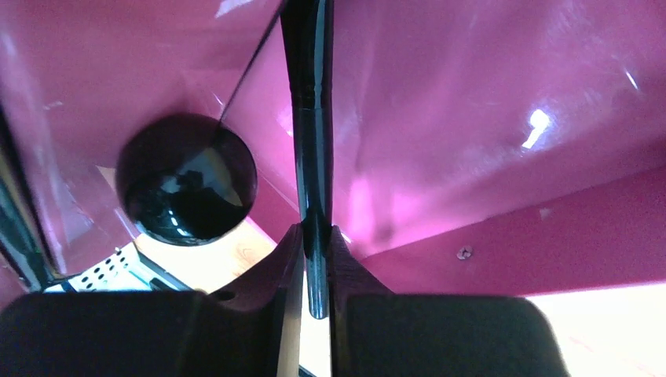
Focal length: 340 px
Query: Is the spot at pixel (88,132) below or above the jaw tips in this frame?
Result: Above.
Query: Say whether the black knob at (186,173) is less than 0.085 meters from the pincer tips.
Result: Yep.
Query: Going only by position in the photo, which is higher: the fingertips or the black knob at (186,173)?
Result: The black knob at (186,173).
